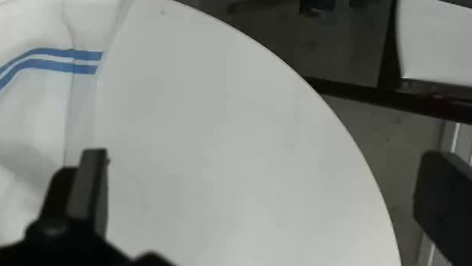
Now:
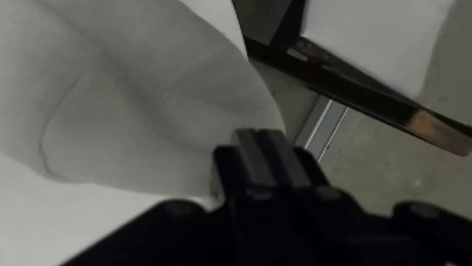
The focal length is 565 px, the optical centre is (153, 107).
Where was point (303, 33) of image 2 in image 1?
[405, 75]
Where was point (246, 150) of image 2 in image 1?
on the gripper
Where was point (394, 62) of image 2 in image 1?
out of view
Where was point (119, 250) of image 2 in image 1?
on the gripper
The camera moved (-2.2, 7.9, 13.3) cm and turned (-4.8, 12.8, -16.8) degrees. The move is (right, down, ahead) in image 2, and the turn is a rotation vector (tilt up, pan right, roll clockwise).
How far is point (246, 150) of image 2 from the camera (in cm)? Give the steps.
Match in image 1: it moves with the camera, so can't triangulate
Depth by eye ~ 15.6 cm
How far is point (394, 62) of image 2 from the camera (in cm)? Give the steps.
Match in image 1: out of view, so can't triangulate
Depth by eye ~ 106.0 cm
